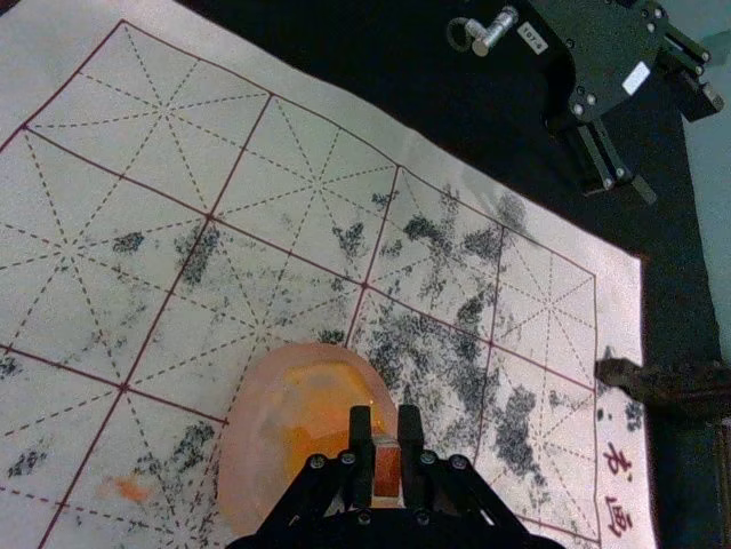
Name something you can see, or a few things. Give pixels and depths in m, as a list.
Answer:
- block [388,470]: 0.151 m

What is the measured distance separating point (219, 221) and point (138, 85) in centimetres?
9.7

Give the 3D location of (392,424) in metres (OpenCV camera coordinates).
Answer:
(0.016, 0.080, 0.238)

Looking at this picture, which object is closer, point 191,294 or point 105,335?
point 105,335

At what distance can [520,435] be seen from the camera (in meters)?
0.290

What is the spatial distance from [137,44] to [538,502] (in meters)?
0.375

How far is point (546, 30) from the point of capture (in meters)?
0.231

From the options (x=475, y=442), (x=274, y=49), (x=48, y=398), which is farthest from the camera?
(x=274, y=49)

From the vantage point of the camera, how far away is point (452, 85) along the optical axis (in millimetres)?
382

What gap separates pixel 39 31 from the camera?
0.818ft

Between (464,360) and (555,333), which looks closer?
(464,360)

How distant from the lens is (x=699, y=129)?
1.737ft

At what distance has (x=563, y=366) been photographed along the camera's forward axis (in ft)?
1.070

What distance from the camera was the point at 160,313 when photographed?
22.4cm

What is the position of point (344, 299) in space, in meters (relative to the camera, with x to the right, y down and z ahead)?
(-0.011, 0.015, 0.271)

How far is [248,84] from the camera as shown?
29.5cm

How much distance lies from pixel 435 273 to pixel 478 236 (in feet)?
0.180

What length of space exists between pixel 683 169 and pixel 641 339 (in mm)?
257
